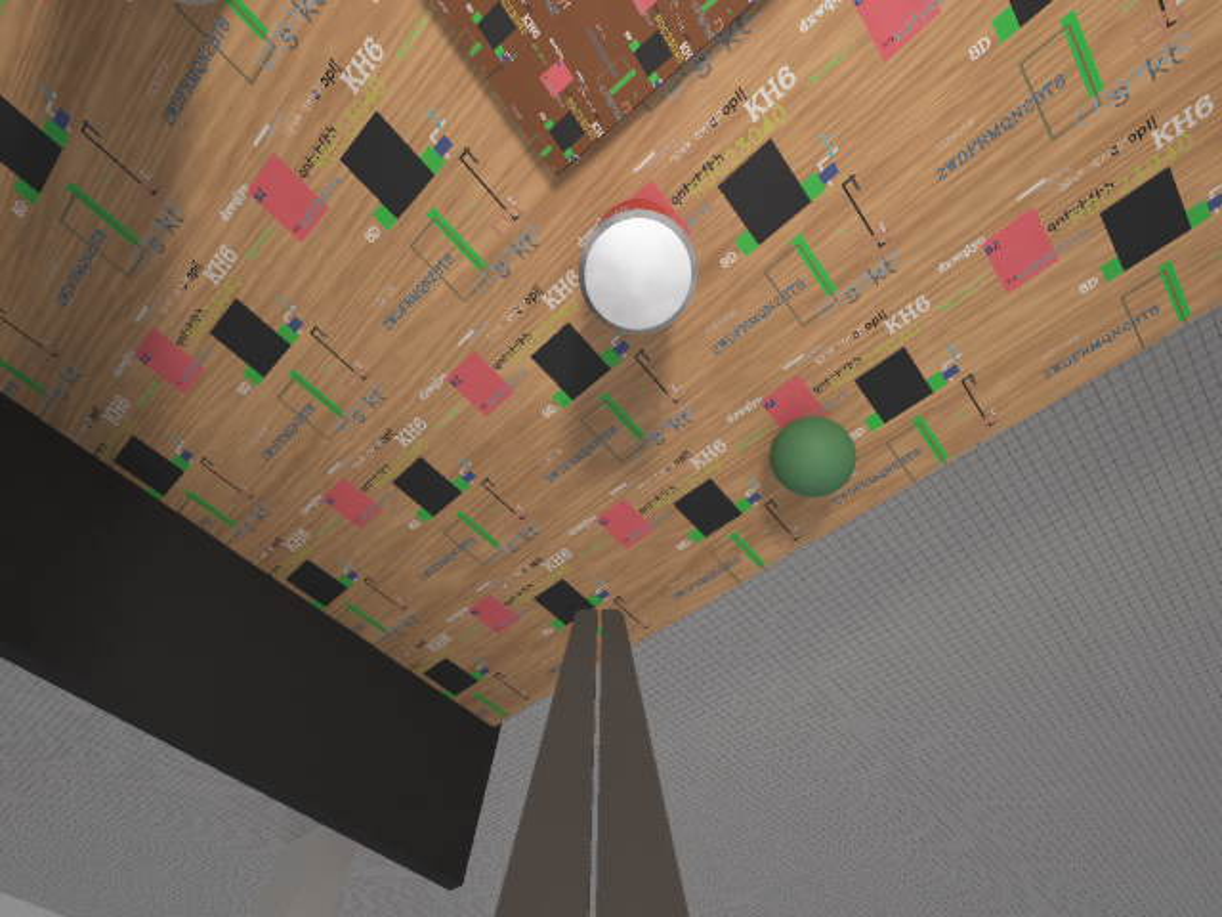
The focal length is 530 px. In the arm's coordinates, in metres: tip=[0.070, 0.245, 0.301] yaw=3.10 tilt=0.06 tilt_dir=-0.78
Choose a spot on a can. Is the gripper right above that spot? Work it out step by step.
Can: pixel (638, 268)
Where the gripper would land: (625, 299)
Offset right in the picture ≈ 0.007 m
Offset up in the picture ≈ 0.042 m
Picture right, in the arm's axes = (cos(yaw), sin(yaw)) = (cos(3.10), sin(3.10)) = (-0.999, 0.042)
Picture up, in the arm's axes = (-sin(yaw), cos(yaw)) = (-0.042, -0.999)
Move = offset right × picture right + offset up × picture up = 0.007 × (-0.999, 0.042) + 0.042 × (-0.042, -0.999) = (-0.009, -0.042) m
Goal = tip + move = (0.070, 0.245) + (-0.009, -0.042) = (0.061, 0.203) m
Length of the move = √((-0.009)² + (-0.042)²) = 0.043 m
Lined up (within 0.02 m)? 0.043 ≥ 0.02, so no
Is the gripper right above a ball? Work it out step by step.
Ball: pixel (812, 457)
Where the gripper would land: (625, 299)
Offset right in the picture ≈ 0.146 m
Offset up in the picture ≈ -0.101 m
Picture right, in the arm's axes = (cos(yaw), sin(yaw)) = (cos(3.10), sin(3.10)) = (-0.999, 0.042)
Picture up, in the arm's axes = (-sin(yaw), cos(yaw)) = (-0.042, -0.999)
Move = offset right × picture right + offset up × picture up = 0.146 × (-0.999, 0.042) + (-0.101) × (-0.042, -0.999) = (-0.142, 0.107) m
Goal = tip + move = (0.070, 0.245) + (-0.142, 0.107) = (-0.072, 0.352) m
Length of the move = √((-0.142)² + 0.107²) = 0.178 m
Lined up (within 0.02 m)? 0.178 ≥ 0.02, so no
